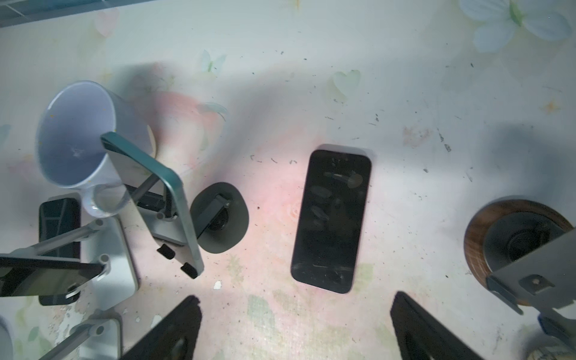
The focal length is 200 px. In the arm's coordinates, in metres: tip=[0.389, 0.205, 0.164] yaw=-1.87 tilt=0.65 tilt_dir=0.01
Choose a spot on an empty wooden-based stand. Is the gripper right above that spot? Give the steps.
Empty wooden-based stand: pixel (511, 240)
Spot straight below the gripper: (318, 254)
Gap right in the picture: about 0.184 m
Gap up in the picture: about 0.017 m
Picture right, in the arm's axes = (cos(yaw), sin(yaw)) = (cos(-1.87), sin(-1.87)) = (-0.295, -0.956)
Picture up, in the arm's axes = (-sin(yaw), cos(yaw)) = (0.956, -0.295)
Move = gap right * picture right + gap up * picture up = 0.184 * (-0.295, -0.956) + 0.017 * (0.956, -0.295) = (-0.038, -0.181) m
Target = tip + move = (0.389, 0.205) + (-0.038, -0.181) = (0.351, 0.024) m
Distance to move = sqrt((-0.038)^2 + (-0.181)^2) = 0.185 m
Lined up (within 0.02 m)? 0.185 >= 0.02, so no
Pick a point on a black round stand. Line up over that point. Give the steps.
Black round stand: pixel (235, 233)
Spot straight below the gripper: (318, 254)
Gap right in the picture: about -0.106 m
Gap up in the picture: about 0.019 m
Picture right, in the arm's axes = (cos(yaw), sin(yaw)) = (cos(-1.87), sin(-1.87)) = (-0.295, -0.956)
Picture up, in the arm's axes = (-sin(yaw), cos(yaw)) = (0.956, -0.295)
Move = gap right * picture right + gap up * picture up = -0.106 * (-0.295, -0.956) + 0.019 * (0.956, -0.295) = (0.049, 0.096) m
Target = tip + move = (0.389, 0.205) + (0.049, 0.096) = (0.438, 0.301) m
Distance to move = sqrt(0.049^2 + 0.096^2) = 0.108 m
Lined up before moving (within 0.02 m)? 0.108 >= 0.02, so no
